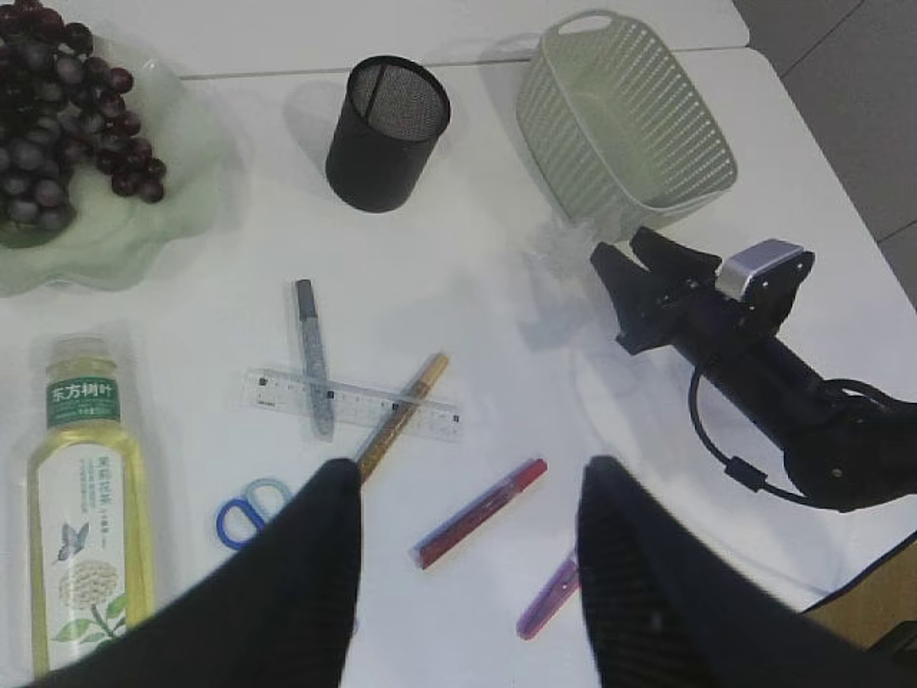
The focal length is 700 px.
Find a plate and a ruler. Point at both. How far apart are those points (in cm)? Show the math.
Plate: pixel (109, 247), depth ≈ 52.3 cm
Ruler: pixel (272, 390), depth ≈ 51.5 cm
Difference in the image plane ≈ 16.1 cm
Depth difference = 52.3 − 51.5 = 0.8 cm
Straight-line distance = √(difference in the image plane² + depth difference²) = √(16.1² + 0.8²) = 16.1 cm
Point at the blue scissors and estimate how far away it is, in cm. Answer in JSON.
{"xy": [250, 505], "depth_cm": 48.7}
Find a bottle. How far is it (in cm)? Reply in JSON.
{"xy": [90, 552], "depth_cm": 39.4}
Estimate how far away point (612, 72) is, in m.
0.746
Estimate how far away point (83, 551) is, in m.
0.393
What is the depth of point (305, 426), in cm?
52.5
